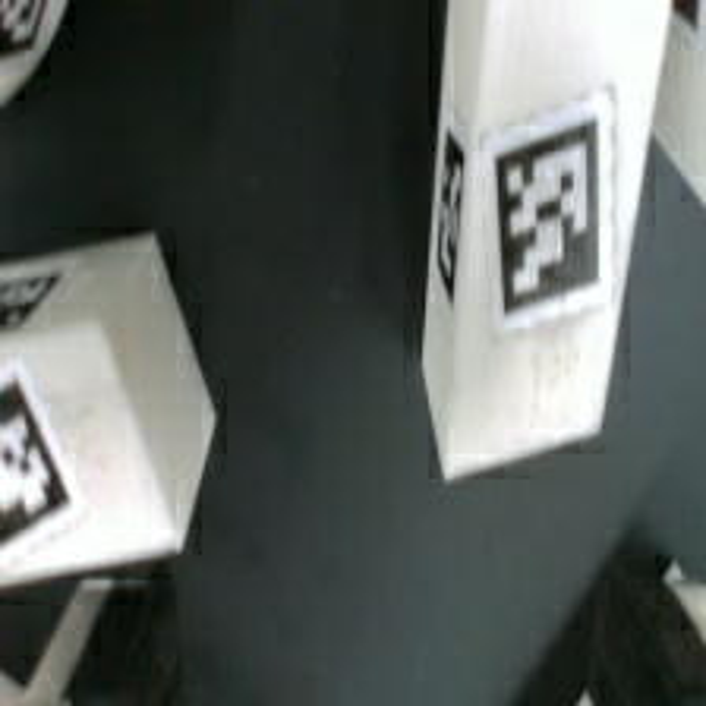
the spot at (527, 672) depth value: 17.6 centimetres
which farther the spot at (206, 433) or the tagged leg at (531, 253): The spot at (206, 433)
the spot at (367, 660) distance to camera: 17.2 centimetres
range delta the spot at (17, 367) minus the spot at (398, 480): -5.2 centimetres
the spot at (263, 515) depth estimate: 15.6 centimetres
